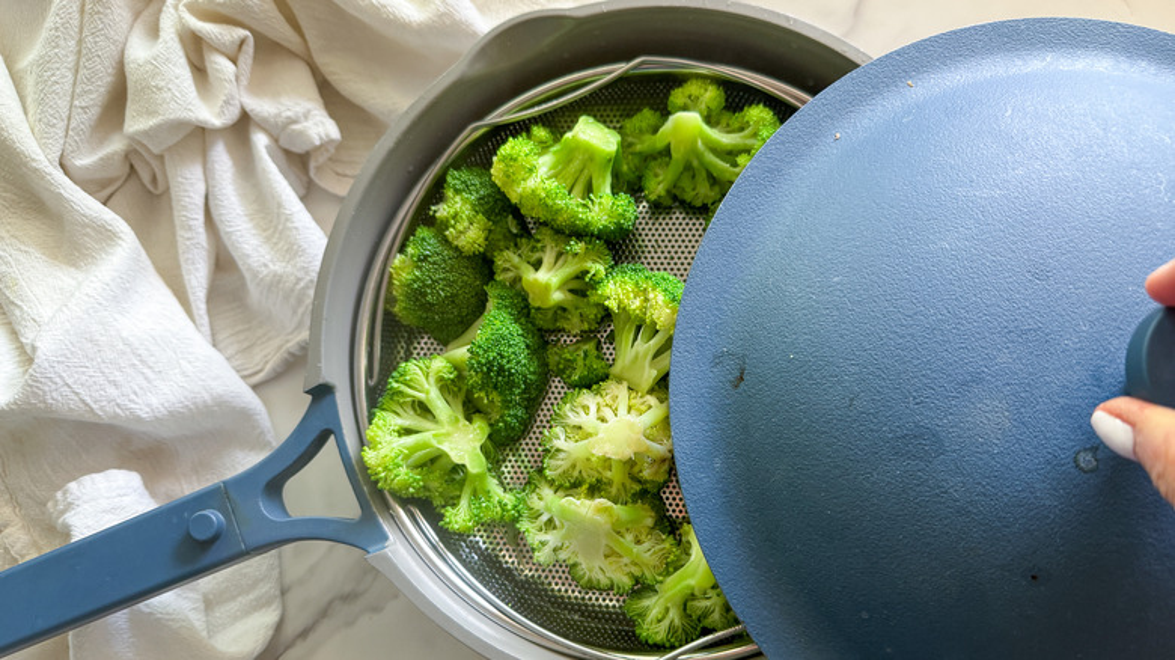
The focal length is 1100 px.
Of the surface at [636, 406] and the surface at [1020, 207], the camera is farther from the surface at [636, 406].
From the lens, the surface at [1162, 151] is about 30.7 centimeters away.
In this image, the depth of the green broccoli at [436, 446] is roughly 42.1 centimeters.
The camera sees the surface at [737, 479] at a depth of 33.7 centimeters.
The straight-line distance between the green broccoli at [436, 446] and the surface at [636, 406] is 7.8 centimeters.
